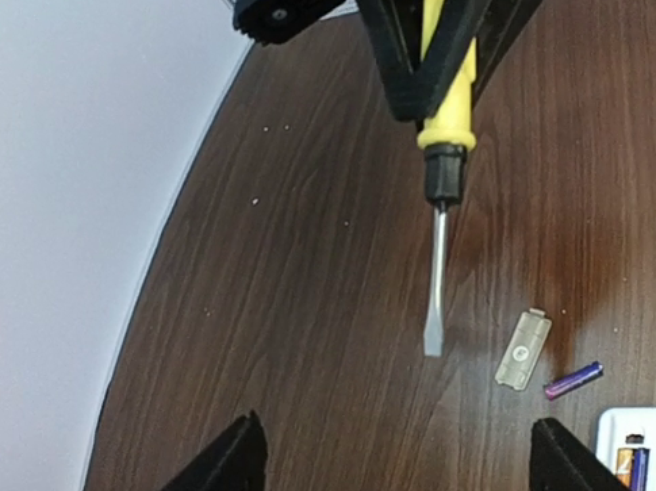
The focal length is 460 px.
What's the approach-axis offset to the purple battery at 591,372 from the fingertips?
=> 14.7 cm
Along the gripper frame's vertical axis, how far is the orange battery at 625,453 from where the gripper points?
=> 15.3 cm down
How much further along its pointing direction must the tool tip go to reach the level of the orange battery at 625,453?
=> 8.8 cm
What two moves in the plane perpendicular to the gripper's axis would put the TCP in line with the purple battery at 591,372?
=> 13.5 cm right, then 13.3 cm down
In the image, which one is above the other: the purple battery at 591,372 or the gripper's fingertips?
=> the purple battery at 591,372
